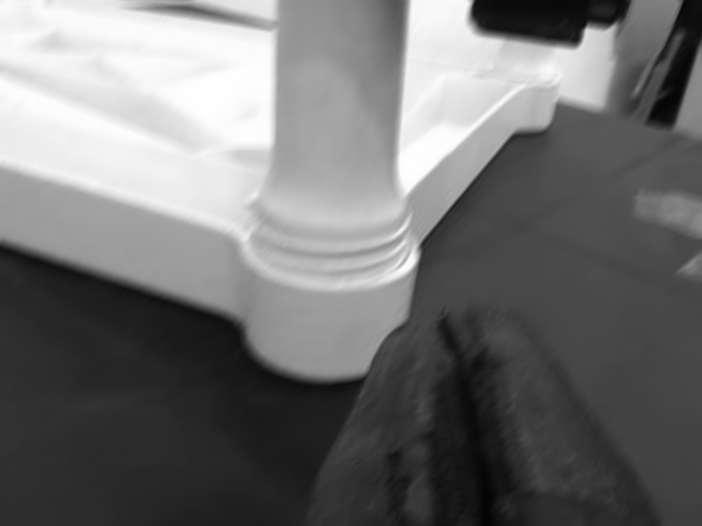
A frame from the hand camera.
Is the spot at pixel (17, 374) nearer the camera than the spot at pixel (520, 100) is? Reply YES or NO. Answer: YES
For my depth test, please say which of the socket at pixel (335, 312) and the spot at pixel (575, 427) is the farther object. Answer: The socket at pixel (335, 312) is farther.
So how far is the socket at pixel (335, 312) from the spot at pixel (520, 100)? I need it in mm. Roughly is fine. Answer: About 333 millimetres.
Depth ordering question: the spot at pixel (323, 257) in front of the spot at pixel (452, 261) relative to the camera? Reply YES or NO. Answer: YES
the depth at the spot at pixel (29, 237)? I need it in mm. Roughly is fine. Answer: Close to 286 millimetres.
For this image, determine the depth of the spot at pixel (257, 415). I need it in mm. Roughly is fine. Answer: Estimated at 231 millimetres.
